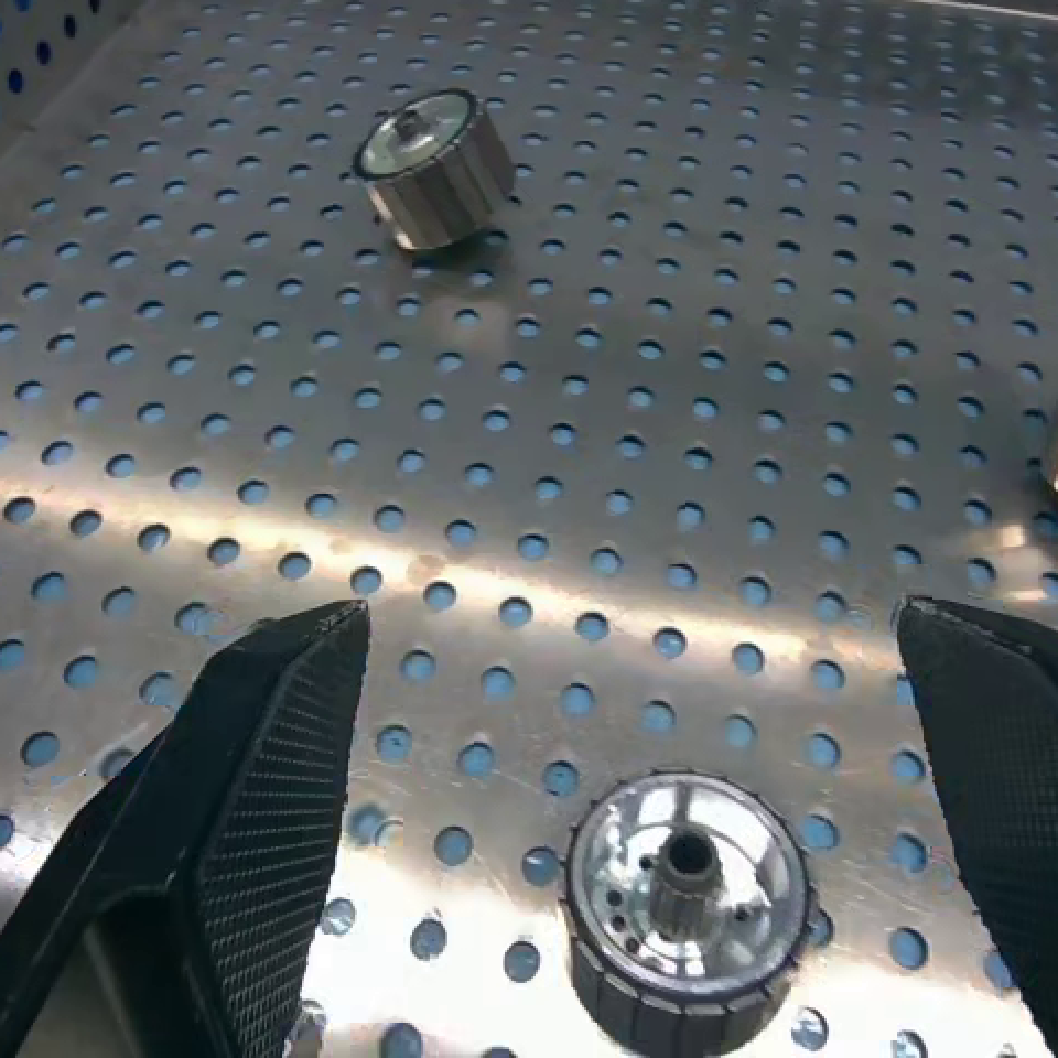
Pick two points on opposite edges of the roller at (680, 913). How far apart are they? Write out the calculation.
Real size ≈ 3.7 cm
Edge pixels: (567, 913), (810, 913)
Size in the image = 810 - 567 = 243 px
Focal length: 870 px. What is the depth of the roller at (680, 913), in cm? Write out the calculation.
Depth = focal length * real size / size in the image = 870 * 3.7 / 243 = 13.2 cm
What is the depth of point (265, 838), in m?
0.069
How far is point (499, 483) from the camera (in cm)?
19.9
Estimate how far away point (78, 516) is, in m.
0.192
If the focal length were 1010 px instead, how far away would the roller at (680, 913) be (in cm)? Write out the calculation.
Depth = focal length * real size / size in the image = 1010 * 3.7 / 243 = 15.4 cm
